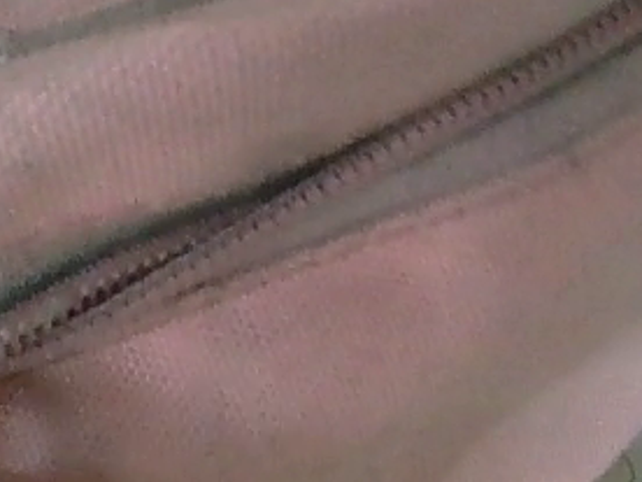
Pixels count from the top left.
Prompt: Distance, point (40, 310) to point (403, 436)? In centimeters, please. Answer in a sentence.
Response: Taking depth into account, point (40, 310) and point (403, 436) are 4.5cm apart.

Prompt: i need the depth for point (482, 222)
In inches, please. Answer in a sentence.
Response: Point (482, 222) is at a depth of 3.8in.

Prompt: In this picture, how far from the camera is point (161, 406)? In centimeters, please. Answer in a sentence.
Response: From the lens, point (161, 406) is about 8.5cm away.

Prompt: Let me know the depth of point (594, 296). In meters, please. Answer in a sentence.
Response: Point (594, 296) sits 0.110m from the camera.

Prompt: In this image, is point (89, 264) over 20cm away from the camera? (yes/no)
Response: no

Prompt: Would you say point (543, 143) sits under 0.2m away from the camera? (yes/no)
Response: yes

